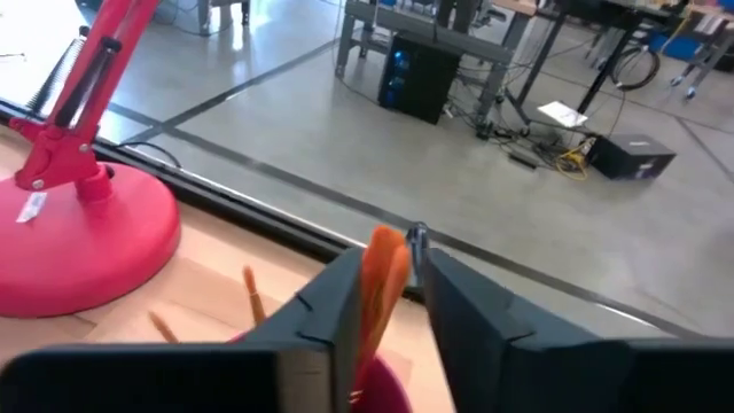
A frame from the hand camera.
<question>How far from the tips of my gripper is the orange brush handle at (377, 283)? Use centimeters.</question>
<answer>0.9 centimeters</answer>
